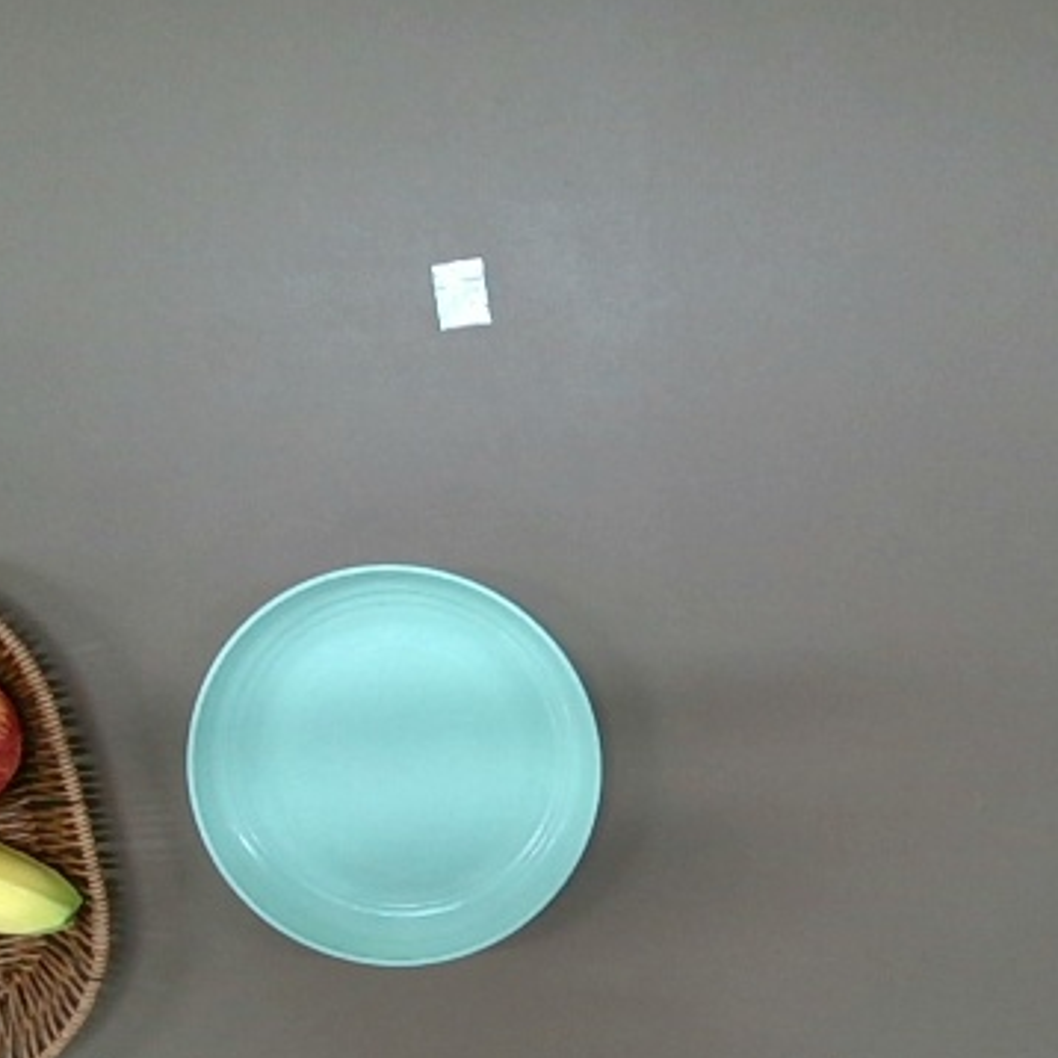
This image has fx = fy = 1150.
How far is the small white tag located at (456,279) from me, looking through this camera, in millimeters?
531 mm
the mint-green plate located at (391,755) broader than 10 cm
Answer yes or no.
yes
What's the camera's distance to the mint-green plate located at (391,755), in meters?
0.568 m
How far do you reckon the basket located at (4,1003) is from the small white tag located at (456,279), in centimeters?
42.3 cm
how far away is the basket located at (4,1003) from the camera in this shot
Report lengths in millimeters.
578 mm
